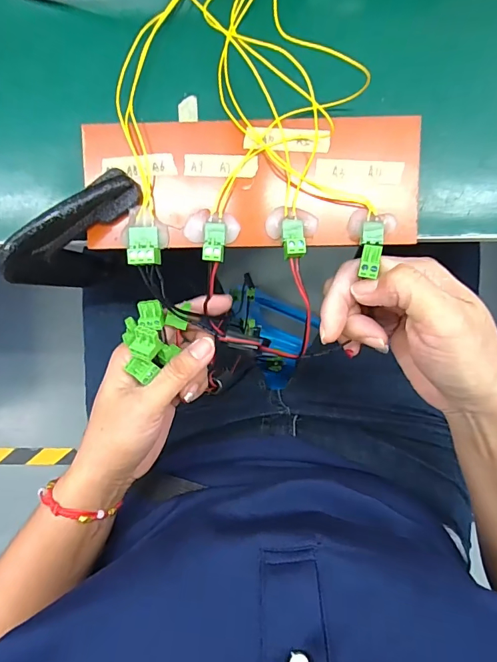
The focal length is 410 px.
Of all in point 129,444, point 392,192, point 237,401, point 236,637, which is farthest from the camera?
point 237,401

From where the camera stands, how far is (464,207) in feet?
0.82

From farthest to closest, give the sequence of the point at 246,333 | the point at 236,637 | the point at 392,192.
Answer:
the point at 246,333, the point at 392,192, the point at 236,637

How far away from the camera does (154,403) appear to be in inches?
10.80

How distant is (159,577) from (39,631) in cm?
6.2

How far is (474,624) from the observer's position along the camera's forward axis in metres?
0.19

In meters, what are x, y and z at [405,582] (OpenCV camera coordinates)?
(0.078, 0.124, 0.203)

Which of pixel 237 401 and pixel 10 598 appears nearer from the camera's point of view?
pixel 10 598

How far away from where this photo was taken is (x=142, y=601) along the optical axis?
0.640 ft

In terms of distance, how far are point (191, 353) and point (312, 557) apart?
14.8cm

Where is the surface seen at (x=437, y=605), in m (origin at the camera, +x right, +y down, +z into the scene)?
(0.089, 0.129, 0.192)

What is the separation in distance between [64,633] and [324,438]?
245mm

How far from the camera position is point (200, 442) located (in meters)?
0.38

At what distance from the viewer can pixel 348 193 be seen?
0.24 meters

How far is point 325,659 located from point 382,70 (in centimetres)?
31.3

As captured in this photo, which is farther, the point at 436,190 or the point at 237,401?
the point at 237,401

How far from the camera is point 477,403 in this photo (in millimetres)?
240

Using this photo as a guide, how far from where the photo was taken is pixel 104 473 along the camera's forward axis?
28.2 cm

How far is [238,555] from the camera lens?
21.2 centimetres

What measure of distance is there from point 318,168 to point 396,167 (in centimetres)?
4.5

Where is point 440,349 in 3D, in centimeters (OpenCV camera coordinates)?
(10.3, 1.0, 21.9)

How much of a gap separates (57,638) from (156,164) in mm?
250
